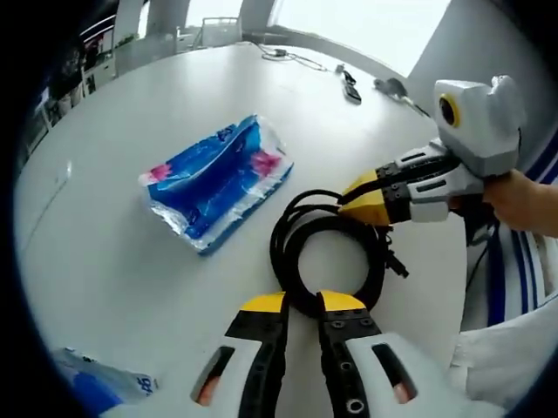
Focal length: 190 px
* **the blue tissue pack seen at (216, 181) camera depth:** 15.1cm
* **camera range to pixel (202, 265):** 12.4cm
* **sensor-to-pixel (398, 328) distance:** 13.4cm
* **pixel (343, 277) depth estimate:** 15.0cm
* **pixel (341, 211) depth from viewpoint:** 16.7cm
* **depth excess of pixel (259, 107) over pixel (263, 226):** 10.7cm
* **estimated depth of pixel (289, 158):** 21.1cm
